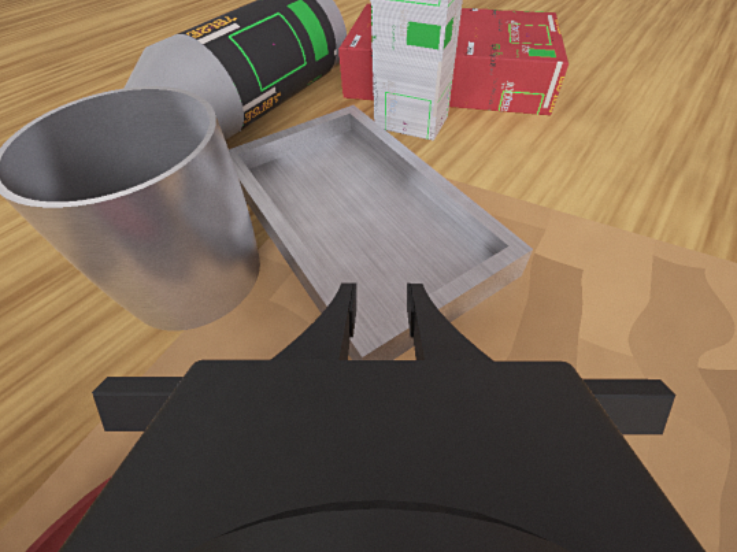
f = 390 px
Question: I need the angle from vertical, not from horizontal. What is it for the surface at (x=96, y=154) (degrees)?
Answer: 1°

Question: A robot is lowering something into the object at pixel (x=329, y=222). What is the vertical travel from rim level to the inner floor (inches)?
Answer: 0.5in

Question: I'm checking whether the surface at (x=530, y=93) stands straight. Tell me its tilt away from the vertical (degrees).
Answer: 0°

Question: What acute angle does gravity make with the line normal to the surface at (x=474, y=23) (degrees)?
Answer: 0°

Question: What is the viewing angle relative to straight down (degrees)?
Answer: 37°

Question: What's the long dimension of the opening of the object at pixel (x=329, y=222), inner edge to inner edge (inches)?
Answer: 5.8in

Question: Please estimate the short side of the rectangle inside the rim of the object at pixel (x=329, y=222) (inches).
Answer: 3.2in

